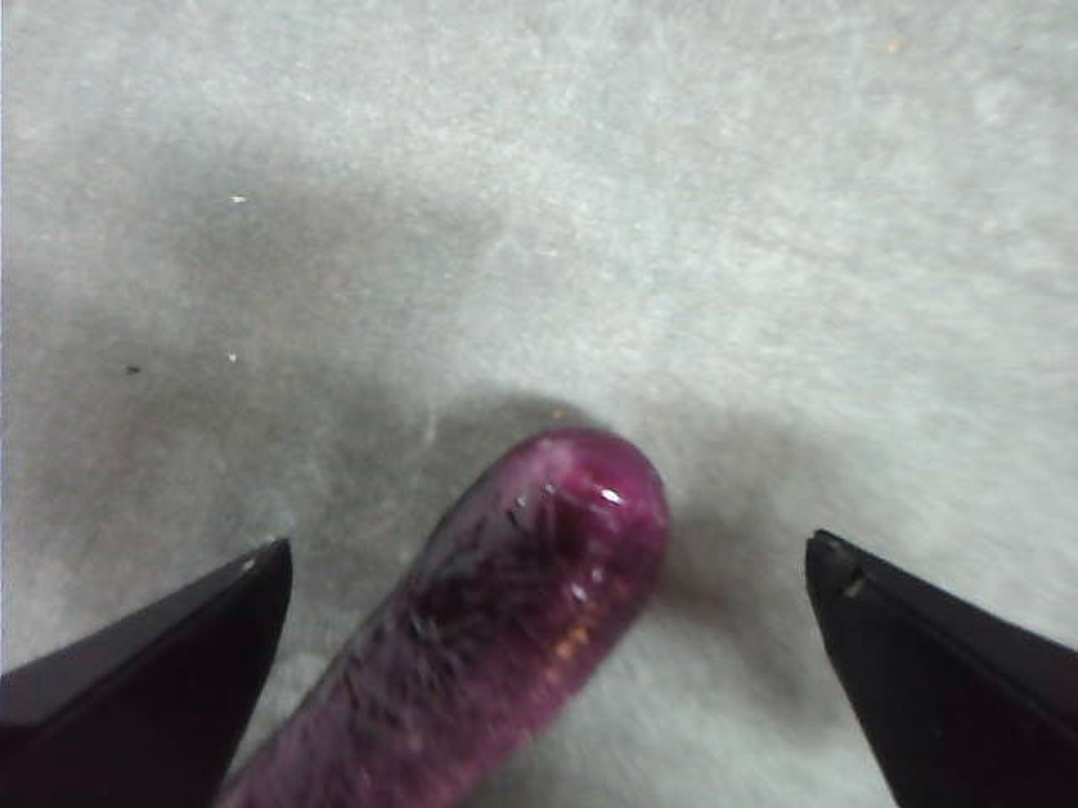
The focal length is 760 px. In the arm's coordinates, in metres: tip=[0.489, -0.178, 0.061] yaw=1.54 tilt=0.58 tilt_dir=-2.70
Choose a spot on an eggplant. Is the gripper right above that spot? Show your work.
Eggplant: at (506, 657)
Spot straight below the gripper: (571, 556)
Offset right in the picture ≈ -0.013 m
Offset up in the picture ≈ -0.018 m
Picture right, in the arm's axes = (cos(yaw), sin(yaw)) = (cos(1.54), sin(1.54)) = (0.031, 1.000)
Picture up, in the arm's axes = (-sin(yaw), cos(yaw)) = (-1.000, 0.031)
Move = offset right · picture right + offset up · picture up = -0.013 · (0.031, 1.000) + (-0.018) · (-1.000, 0.031) = (0.018, -0.014) m
Goal = tip + move = (0.489, -0.178) + (0.018, -0.014) = (0.507, -0.192) m
Length of the move = √(0.018² + (-0.014)²) = 0.023 m
Lined up (within 0.02 m)? 0.023 ≥ 0.02, so no
